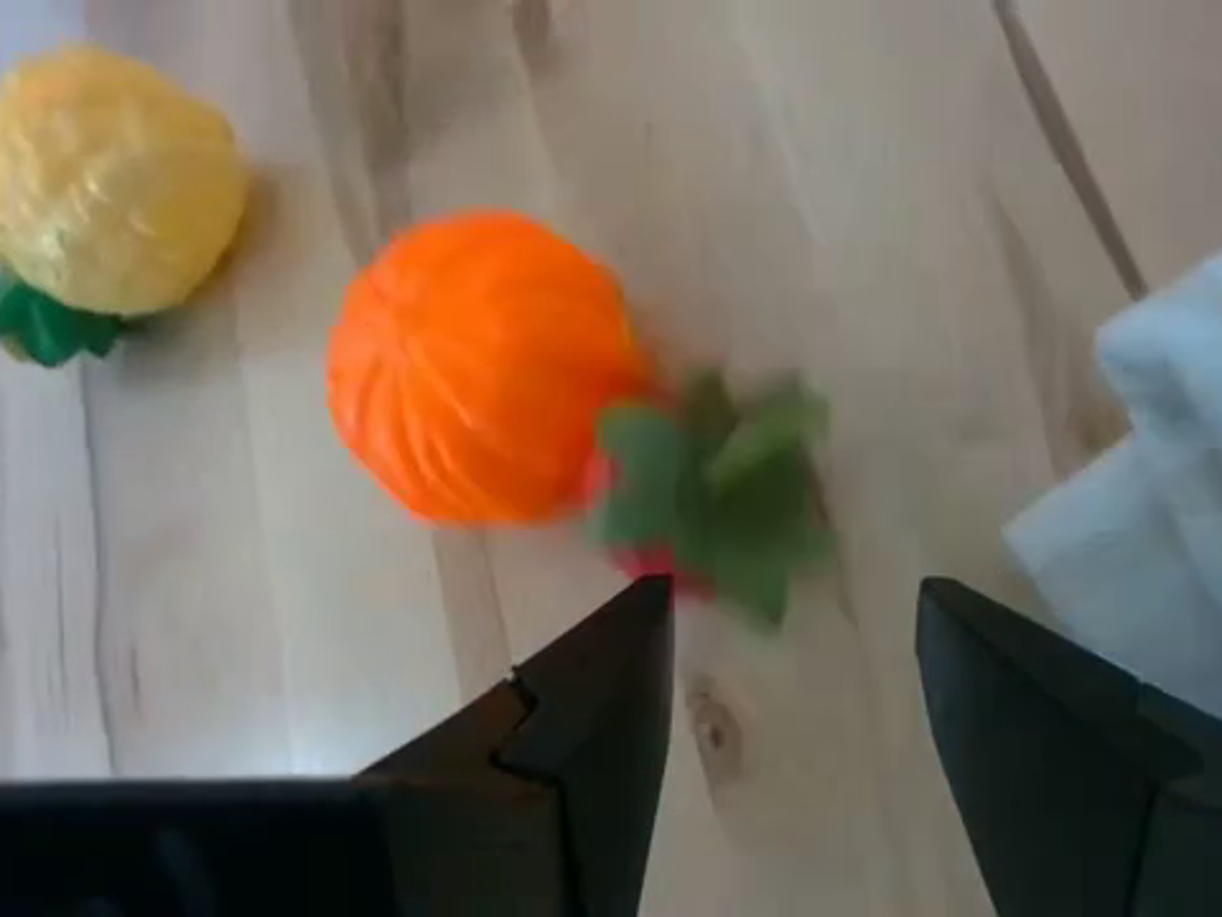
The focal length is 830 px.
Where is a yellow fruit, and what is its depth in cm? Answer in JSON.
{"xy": [108, 169], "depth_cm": 16.2}
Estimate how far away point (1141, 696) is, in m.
0.071
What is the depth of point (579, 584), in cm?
14.7
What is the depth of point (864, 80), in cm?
14.2
